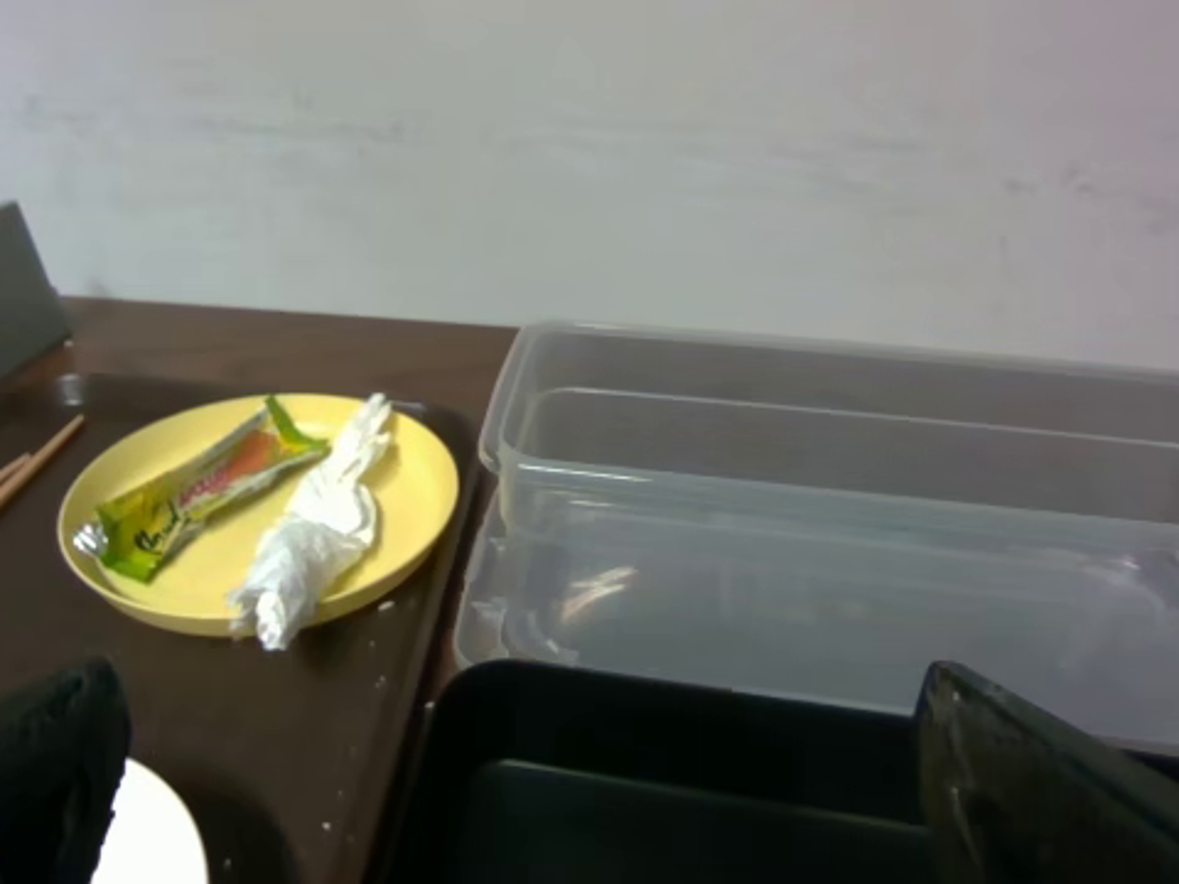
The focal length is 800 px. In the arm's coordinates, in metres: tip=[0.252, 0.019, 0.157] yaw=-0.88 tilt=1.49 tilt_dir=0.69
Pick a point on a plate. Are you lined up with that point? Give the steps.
Plate: pixel (180, 602)
Spot straight below the gripper: below the image
Gap right in the image ≈ -0.142 m
Gap up in the image ≈ 0.195 m
Image right, in the arm's axes = (cos(yaw), sin(yaw)) = (cos(-0.88), sin(-0.88)) = (0.637, -0.771)
Image up, in the arm's axes = (-sin(yaw), cos(yaw)) = (0.771, 0.637)
Move = gap right × image right + gap up × image up = -0.142 × (0.637, -0.771) + 0.195 × (0.771, 0.637) = (0.060, 0.234) m
Target = tip + move = (0.252, 0.019) + (0.060, 0.234) = (0.312, 0.253) m
Length of the move = √(0.060² + 0.234²) = 0.242 m
Lined up (within 0.02 m)? 0.242 ≥ 0.02, so no
